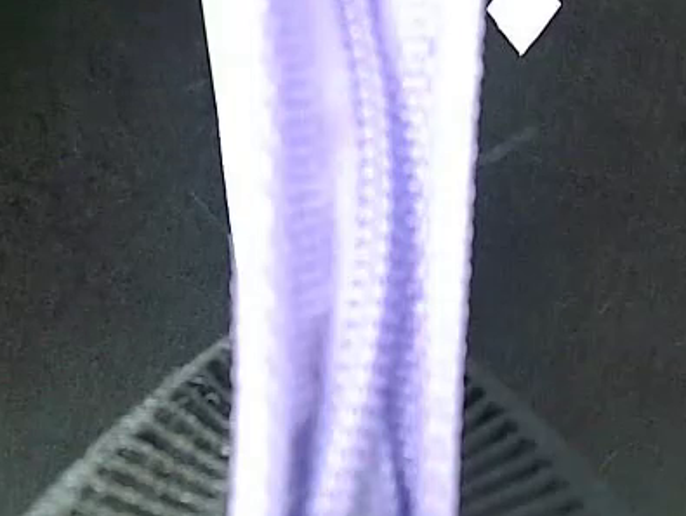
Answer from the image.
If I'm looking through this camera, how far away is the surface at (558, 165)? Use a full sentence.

The surface at (558, 165) has a depth from the camera of 10.6 inches.

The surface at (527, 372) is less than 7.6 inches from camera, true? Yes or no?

no

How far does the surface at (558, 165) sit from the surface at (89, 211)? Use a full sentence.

Between the surface at (89, 211) and the surface at (558, 165), the distance is 6.2 inches.

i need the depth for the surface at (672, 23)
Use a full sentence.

The surface at (672, 23) sits 10.7 inches from the camera.

